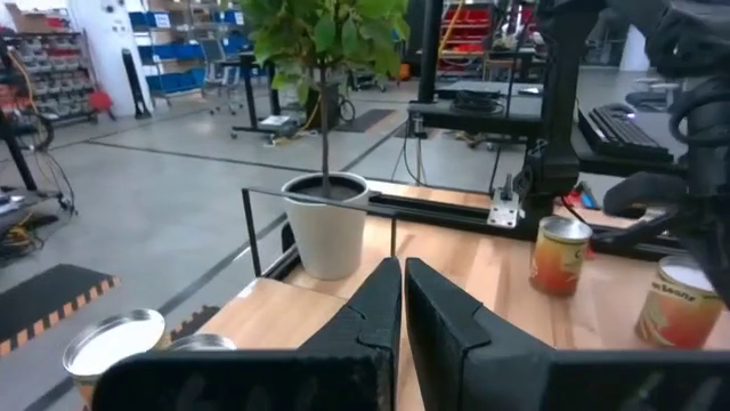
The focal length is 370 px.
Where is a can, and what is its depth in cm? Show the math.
Position in the image: (564, 233)
Edge pixels: (549, 294), (568, 218)
Apparent size = √((568 - 549)² + (294 - 218)²) = 78 px
True size ≈ 11.2 cm
Depth = focal length × true size / apparent size = 370 × 11.2 / 78 = 53.1 cm
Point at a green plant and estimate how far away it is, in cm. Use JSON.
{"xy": [323, 38], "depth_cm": 40.7}
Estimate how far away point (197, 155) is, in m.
4.042
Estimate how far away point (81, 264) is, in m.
2.207
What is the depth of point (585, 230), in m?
0.514
